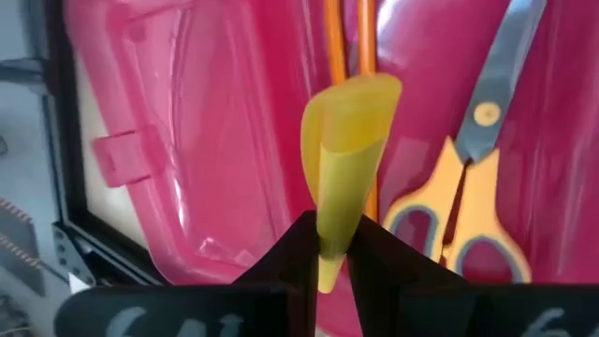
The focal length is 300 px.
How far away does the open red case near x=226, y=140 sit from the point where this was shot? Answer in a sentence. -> The range from the camera to the open red case near x=226, y=140 is 20.5 cm.
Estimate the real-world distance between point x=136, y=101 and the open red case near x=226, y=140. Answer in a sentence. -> distance from point x=136, y=101 to the open red case near x=226, y=140 is roughly 8.2 cm
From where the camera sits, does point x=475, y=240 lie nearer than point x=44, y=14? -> yes
